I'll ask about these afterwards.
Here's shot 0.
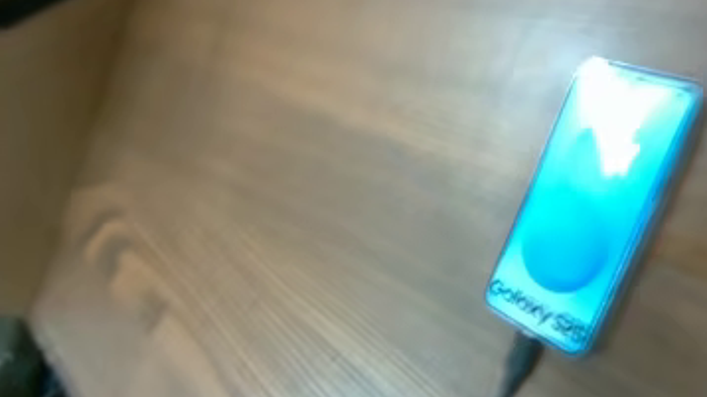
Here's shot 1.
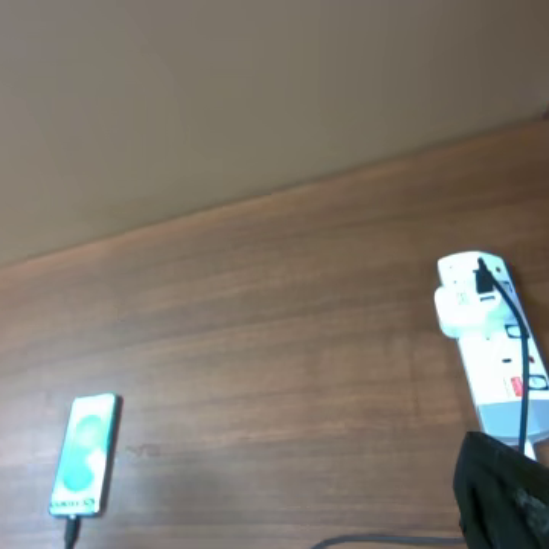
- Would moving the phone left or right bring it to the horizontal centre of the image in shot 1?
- right
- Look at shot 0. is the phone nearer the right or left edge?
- right
